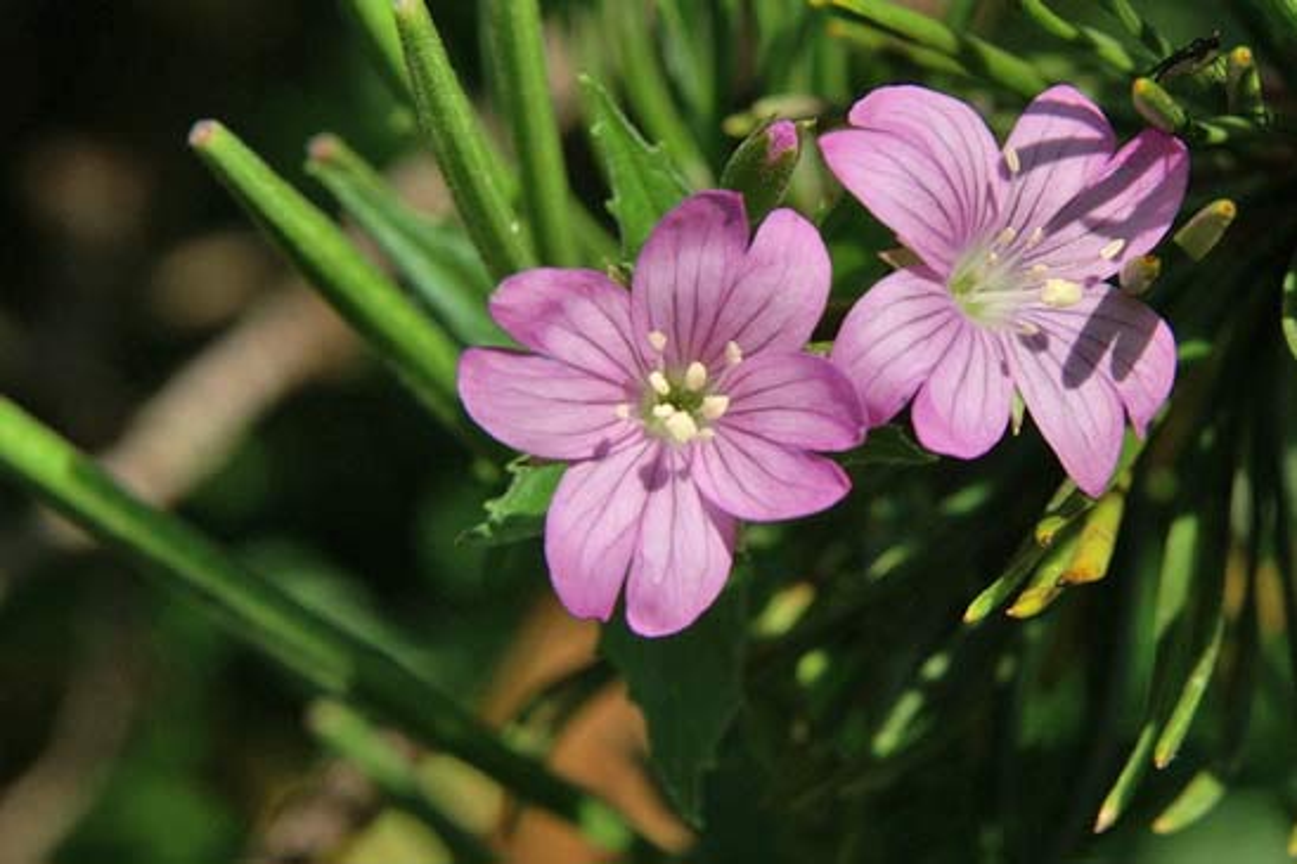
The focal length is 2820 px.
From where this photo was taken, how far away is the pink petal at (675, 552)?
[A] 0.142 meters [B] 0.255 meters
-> A
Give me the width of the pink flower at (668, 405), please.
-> 0.020 meters
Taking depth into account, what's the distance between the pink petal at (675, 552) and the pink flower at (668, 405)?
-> 0.012 meters
